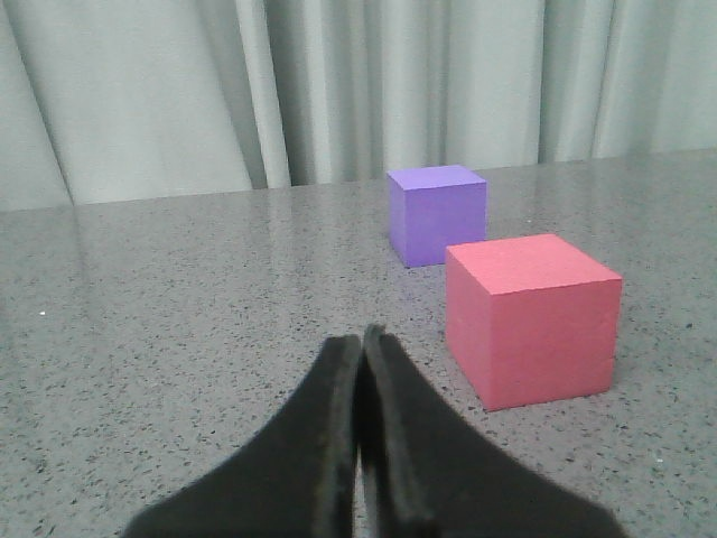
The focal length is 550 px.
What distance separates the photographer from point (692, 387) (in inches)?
10.05

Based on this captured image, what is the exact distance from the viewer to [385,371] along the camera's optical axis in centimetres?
9.8

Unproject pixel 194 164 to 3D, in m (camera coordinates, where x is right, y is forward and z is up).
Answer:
(-0.184, 0.614, 0.089)

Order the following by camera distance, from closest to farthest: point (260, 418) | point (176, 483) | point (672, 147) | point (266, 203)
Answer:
point (176, 483)
point (260, 418)
point (266, 203)
point (672, 147)

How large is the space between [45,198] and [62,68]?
0.140 meters

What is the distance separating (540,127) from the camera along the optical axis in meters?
0.682

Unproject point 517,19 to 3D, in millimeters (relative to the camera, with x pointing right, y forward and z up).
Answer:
(175, 616, 250)

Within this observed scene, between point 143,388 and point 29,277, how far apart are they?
0.690ft

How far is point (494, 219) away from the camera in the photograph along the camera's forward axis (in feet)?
1.620

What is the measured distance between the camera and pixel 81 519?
0.667 feet

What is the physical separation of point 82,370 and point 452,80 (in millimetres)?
511

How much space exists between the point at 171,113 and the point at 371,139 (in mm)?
227

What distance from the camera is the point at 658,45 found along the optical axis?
25.97 inches

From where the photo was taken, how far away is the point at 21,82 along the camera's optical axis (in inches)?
21.93

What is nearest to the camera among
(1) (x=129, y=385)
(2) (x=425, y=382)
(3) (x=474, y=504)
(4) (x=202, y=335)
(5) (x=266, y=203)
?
(3) (x=474, y=504)

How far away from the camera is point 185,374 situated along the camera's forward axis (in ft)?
0.945

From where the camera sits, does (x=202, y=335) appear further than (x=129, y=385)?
Yes

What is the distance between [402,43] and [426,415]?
580 mm

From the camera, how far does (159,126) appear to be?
595mm

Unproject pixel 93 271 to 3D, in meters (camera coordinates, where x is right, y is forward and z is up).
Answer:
(-0.207, 0.430, -0.022)

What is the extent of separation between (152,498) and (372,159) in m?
0.510

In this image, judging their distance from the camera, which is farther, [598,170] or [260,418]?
[598,170]

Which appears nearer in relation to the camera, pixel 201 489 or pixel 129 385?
pixel 201 489
